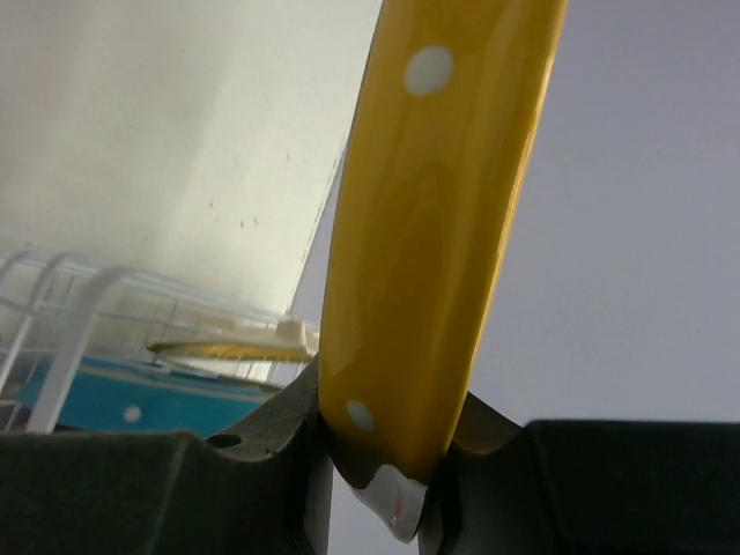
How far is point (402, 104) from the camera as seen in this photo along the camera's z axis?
0.062 meters

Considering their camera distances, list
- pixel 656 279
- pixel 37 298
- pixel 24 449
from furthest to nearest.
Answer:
pixel 656 279, pixel 37 298, pixel 24 449

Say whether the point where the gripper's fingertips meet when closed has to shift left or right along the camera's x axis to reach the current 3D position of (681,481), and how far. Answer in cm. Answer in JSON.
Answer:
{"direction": "right", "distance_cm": 2.3}

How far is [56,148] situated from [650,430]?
0.325m

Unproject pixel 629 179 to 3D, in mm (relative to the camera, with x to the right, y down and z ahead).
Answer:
(348, -138, 618)

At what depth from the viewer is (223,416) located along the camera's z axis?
24.2 centimetres

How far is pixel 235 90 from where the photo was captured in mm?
407

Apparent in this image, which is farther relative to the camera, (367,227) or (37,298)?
(37,298)

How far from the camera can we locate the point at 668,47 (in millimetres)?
632

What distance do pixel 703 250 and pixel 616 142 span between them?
183 millimetres

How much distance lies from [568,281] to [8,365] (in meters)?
0.597

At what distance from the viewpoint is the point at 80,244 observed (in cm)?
30.2

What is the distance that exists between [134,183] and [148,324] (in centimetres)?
12.8

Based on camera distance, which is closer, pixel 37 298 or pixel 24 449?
pixel 24 449

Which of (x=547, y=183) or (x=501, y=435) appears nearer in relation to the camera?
(x=501, y=435)

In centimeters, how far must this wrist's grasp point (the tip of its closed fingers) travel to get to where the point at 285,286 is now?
52.3

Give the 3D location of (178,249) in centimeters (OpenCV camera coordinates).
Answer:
(-17.5, -2.8, 40.3)

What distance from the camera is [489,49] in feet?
0.189

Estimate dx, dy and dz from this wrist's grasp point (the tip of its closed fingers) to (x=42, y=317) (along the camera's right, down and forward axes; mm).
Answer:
(-215, 1, 143)

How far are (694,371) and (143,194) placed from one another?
650mm

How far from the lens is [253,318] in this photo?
1.943 ft

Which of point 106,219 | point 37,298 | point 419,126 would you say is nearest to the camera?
point 419,126

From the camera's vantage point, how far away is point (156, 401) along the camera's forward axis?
22.6 cm

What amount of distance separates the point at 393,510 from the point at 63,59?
29.7 centimetres

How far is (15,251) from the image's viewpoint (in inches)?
10.33

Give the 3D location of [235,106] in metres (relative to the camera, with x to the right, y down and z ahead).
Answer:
(-0.129, -0.159, 0.415)

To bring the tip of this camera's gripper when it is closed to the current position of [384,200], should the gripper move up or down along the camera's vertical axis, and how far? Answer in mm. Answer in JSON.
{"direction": "up", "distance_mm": 35}
